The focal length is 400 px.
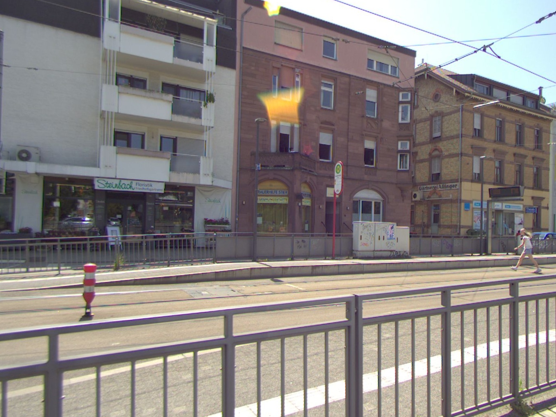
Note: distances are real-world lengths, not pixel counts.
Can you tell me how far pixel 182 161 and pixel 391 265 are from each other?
1359 cm

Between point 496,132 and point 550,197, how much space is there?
8627mm

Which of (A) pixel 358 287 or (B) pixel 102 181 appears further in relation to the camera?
(B) pixel 102 181

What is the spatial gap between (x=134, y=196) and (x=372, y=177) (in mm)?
15719

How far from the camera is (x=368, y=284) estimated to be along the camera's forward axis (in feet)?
32.4

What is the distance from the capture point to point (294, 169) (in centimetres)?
2367

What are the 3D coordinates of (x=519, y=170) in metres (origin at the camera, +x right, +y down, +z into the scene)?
(23.13, -3.48, 36.50)

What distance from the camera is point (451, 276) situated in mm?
11860

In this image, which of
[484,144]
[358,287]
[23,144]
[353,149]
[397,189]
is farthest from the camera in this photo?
[484,144]

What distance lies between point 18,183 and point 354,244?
50.5 ft

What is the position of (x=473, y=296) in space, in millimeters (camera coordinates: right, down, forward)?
(4334, 1865, 8496)

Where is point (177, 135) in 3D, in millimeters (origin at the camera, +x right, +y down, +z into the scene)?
(-5412, -3839, 22673)

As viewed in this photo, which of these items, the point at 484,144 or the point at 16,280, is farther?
the point at 484,144

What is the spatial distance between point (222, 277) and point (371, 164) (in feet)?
66.0

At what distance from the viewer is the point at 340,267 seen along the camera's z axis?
12797mm

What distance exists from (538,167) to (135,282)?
40990 millimetres

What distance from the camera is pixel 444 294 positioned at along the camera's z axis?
876 centimetres

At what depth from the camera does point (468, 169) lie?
33.2 meters

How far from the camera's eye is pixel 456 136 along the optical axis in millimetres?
33106

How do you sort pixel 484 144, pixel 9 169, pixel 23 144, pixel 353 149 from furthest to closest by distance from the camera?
pixel 484 144
pixel 353 149
pixel 23 144
pixel 9 169

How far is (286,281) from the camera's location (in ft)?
33.1

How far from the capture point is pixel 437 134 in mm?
38897

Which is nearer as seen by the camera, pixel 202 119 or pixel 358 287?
pixel 358 287
